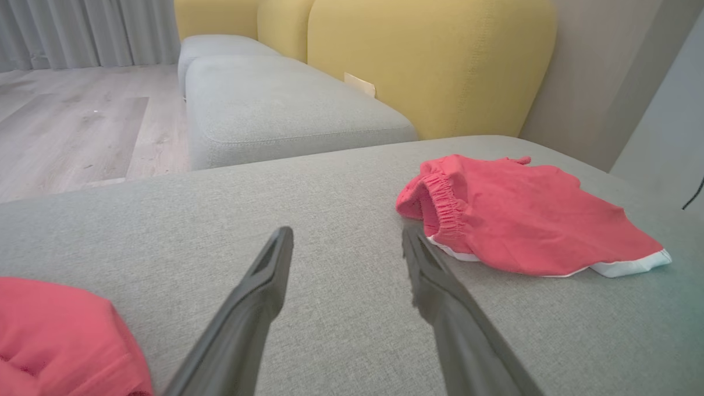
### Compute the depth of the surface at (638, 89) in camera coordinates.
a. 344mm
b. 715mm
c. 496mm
b.

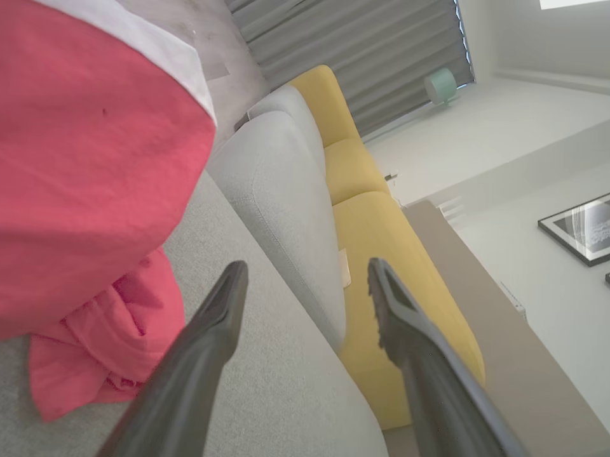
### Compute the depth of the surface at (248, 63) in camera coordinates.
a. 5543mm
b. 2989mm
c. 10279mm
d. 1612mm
b.

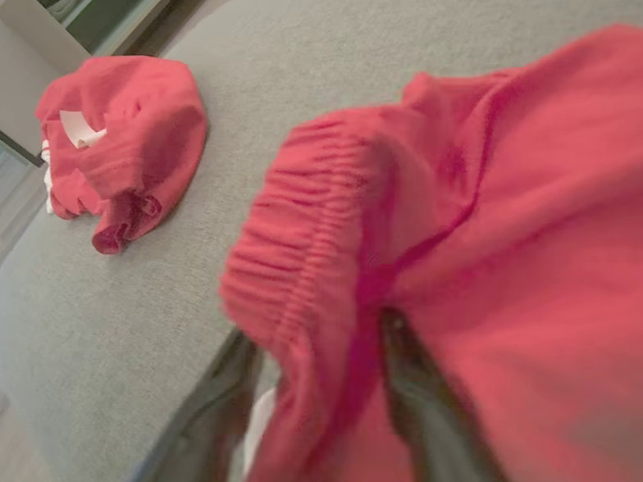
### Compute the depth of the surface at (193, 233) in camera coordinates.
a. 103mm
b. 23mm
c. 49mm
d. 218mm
d.

